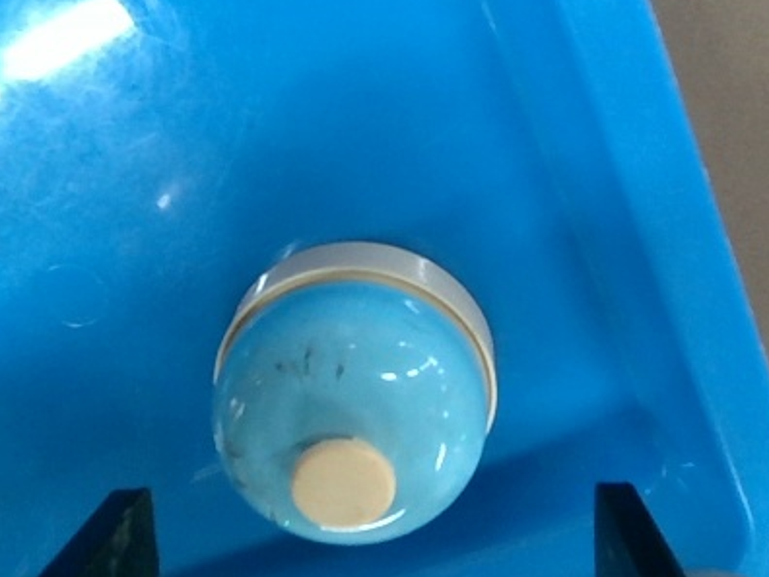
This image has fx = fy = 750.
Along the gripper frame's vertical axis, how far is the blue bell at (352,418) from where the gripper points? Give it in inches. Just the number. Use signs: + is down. -1
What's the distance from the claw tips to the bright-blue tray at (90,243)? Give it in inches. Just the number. 3
